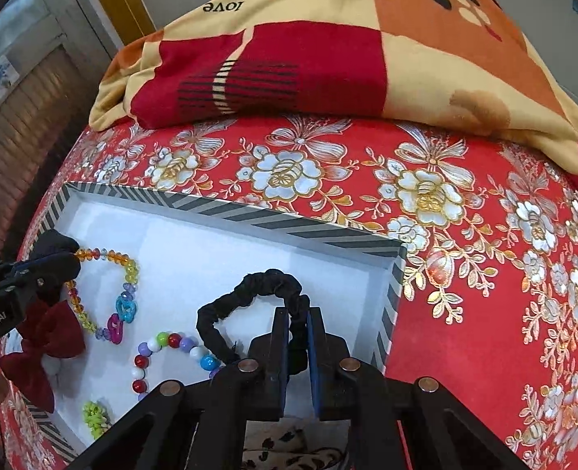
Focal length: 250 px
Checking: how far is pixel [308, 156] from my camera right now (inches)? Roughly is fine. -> In this image, the depth of pixel [308, 156] is roughly 7 inches.
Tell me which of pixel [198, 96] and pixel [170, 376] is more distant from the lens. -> Of pixel [198, 96] and pixel [170, 376], the one sitting further away is pixel [198, 96].
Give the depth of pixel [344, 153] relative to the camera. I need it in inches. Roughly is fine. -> In this image, the depth of pixel [344, 153] is roughly 7 inches.
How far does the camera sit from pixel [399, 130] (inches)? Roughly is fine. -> From where the picture was taken, pixel [399, 130] is about 7 inches away.
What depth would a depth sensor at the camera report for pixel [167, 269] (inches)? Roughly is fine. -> Pixel [167, 269] has a depth from the camera of 6 inches.
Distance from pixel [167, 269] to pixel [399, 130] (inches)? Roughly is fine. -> The vector from pixel [399, 130] to pixel [167, 269] has a length of 8 inches.
